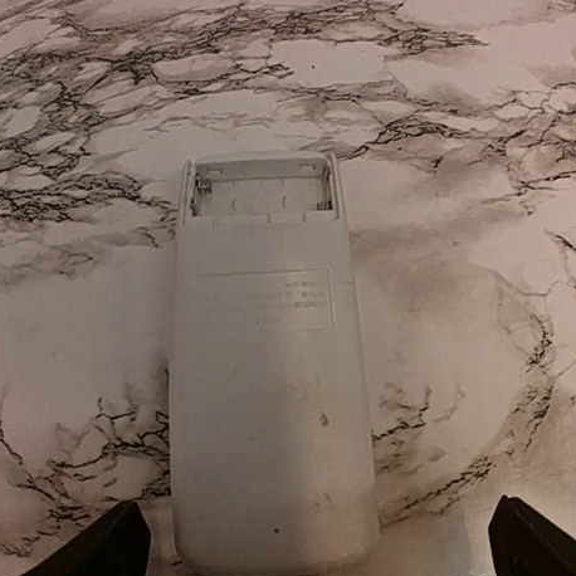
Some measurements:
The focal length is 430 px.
<question>Estimate the flat white plastic remote control's real width, not how big it looks in the image. Answer in a sentence.</question>
<answer>That'd be about 0.051m.</answer>
<question>How far back from the lens is the flat white plastic remote control? Answer in a sentence.</question>
<answer>It's 0.104m away.</answer>
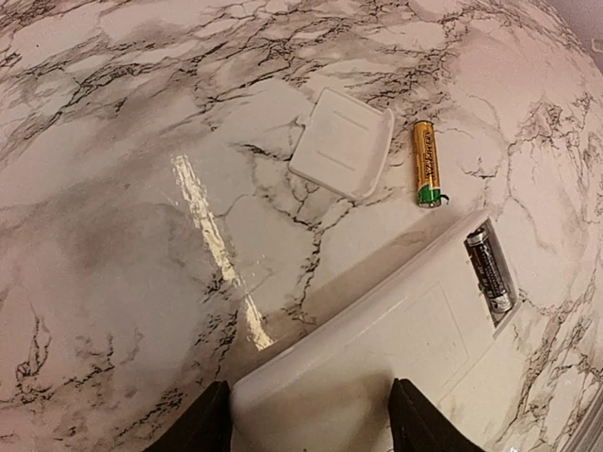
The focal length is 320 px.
<question>Estimate the detached back panel's real width, not how big it looks in the image. Answer in a sentence.</question>
<answer>That'd be about 0.038m.</answer>
<question>How far back from the lens is the remote control? Answer in a sentence.</question>
<answer>It's 0.098m away.</answer>
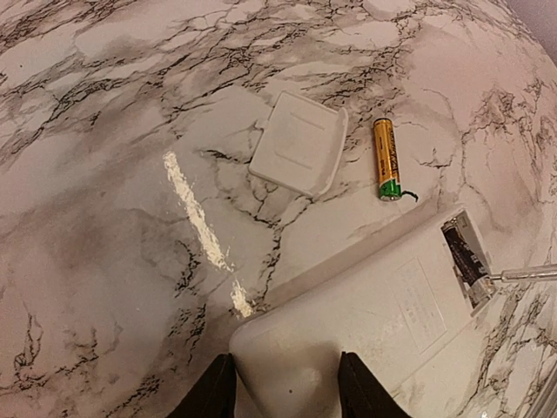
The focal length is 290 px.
<question>Estimate the detached white back panel's real width, not how big it looks in the image. Answer in a sentence.</question>
<answer>That'd be about 0.037m.</answer>
<question>How far back from the lens is the gold-orange battery? Answer in a sentence.</question>
<answer>It's 0.134m away.</answer>
